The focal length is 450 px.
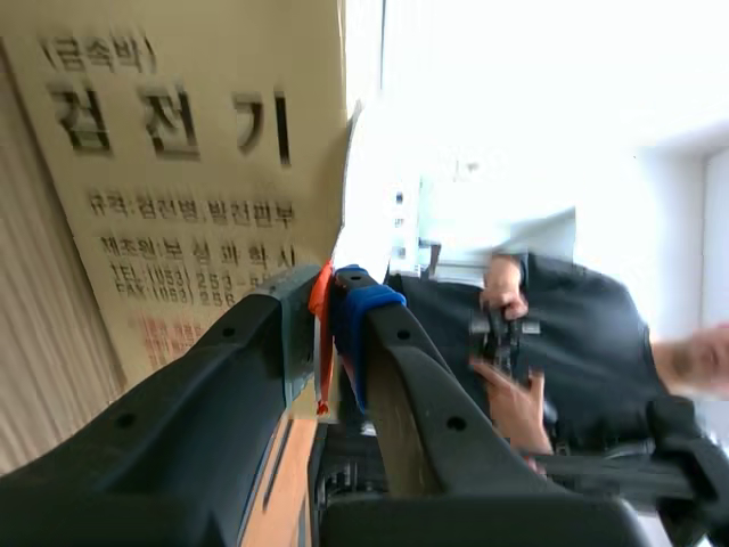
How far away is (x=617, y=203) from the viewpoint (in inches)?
101.13

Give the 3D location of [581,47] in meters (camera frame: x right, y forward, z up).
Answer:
(0.834, 1.749, 0.887)

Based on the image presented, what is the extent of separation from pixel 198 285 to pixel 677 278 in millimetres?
2926

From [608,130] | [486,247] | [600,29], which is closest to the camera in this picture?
[600,29]

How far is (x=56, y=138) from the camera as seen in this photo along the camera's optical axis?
0.444ft

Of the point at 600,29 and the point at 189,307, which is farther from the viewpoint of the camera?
the point at 600,29

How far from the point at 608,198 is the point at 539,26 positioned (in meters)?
1.283

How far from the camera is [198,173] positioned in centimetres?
14.1

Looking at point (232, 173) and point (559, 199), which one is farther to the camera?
point (559, 199)

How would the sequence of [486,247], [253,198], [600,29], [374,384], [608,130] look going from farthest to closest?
[486,247] → [608,130] → [600,29] → [253,198] → [374,384]

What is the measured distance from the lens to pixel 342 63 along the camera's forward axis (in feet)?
0.398

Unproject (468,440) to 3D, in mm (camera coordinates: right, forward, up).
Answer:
(13, 62, -24)

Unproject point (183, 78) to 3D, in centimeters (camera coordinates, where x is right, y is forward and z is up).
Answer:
(-5.2, 12.3, 5.3)

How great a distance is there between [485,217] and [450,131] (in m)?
0.750

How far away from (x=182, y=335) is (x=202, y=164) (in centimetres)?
7.4

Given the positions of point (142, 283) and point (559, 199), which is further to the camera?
point (559, 199)

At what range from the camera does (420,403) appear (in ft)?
0.222

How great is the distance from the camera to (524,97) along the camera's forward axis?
2.161 m

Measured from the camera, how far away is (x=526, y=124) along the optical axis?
7.974 ft

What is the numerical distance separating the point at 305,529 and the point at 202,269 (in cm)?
69.8

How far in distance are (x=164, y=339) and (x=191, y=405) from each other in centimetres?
12.6

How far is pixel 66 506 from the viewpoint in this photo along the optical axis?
0.143 ft

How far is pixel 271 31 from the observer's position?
0.116m
